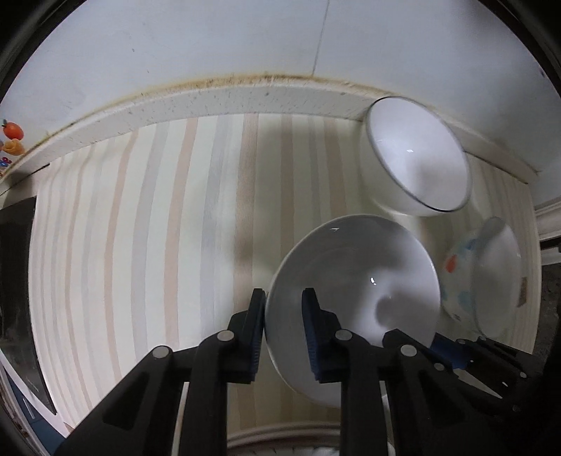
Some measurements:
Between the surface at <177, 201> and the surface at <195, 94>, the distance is 12.0cm.
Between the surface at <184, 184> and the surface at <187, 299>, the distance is 10.1cm.
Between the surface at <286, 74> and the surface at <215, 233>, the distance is 16.5cm.
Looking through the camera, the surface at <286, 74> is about 16.4cm away.
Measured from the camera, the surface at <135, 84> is 14.9cm away.
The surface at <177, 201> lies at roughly 17.3cm from the camera.
